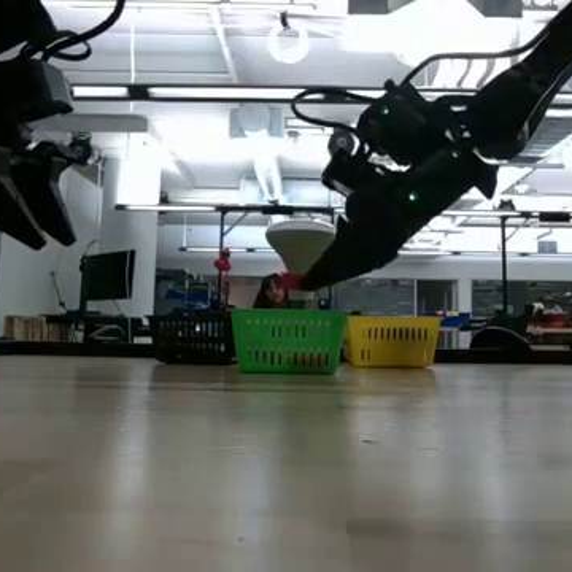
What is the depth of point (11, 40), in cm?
42.5
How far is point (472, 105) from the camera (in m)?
0.478
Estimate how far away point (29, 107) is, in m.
0.406
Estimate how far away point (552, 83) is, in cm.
47.4
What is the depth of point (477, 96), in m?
0.482
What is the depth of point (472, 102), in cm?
47.8
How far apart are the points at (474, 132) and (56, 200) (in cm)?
38.4
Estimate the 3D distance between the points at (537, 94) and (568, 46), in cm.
5.4
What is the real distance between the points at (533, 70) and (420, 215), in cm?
16.6
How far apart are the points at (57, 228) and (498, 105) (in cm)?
40.3
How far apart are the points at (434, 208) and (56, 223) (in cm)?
34.6
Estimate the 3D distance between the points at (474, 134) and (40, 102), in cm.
37.7
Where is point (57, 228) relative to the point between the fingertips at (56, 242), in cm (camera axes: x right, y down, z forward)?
-0.8, -1.4, 2.0
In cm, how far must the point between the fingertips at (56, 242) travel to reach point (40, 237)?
2.6
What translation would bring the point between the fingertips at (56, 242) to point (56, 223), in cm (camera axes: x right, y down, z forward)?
-1.0, -1.8, 2.0
